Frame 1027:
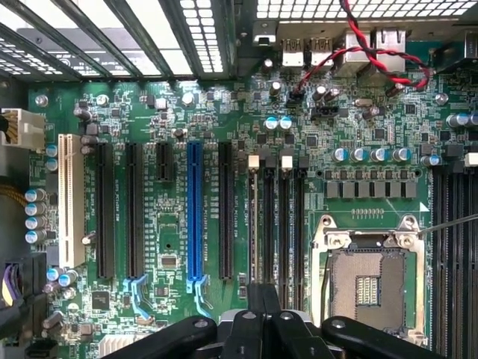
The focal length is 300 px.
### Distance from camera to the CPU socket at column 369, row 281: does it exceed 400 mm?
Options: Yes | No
No

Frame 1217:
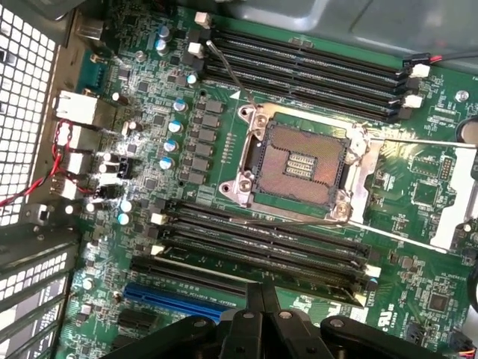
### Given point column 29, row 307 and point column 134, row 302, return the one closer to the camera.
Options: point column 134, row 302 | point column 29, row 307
point column 29, row 307

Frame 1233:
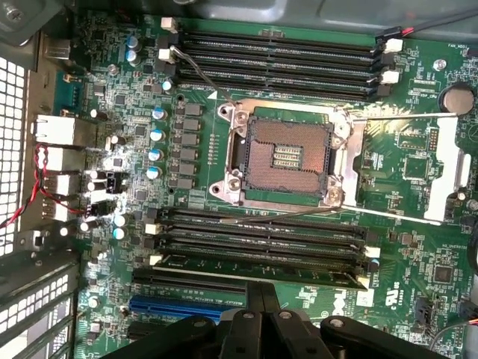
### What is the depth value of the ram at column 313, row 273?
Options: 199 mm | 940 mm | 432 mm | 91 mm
199 mm

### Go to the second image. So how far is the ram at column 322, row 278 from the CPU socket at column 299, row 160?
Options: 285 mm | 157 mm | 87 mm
87 mm

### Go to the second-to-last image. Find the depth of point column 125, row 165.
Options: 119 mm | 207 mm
207 mm

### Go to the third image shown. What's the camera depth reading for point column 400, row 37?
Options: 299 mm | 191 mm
191 mm

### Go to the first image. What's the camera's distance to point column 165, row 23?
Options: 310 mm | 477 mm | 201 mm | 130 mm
130 mm

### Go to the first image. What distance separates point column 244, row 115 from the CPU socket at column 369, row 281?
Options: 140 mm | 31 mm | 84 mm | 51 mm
140 mm

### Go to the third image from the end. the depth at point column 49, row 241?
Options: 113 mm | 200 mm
200 mm

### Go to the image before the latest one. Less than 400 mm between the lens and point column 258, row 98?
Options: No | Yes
Yes

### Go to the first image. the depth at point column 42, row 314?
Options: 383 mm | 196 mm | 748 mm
196 mm

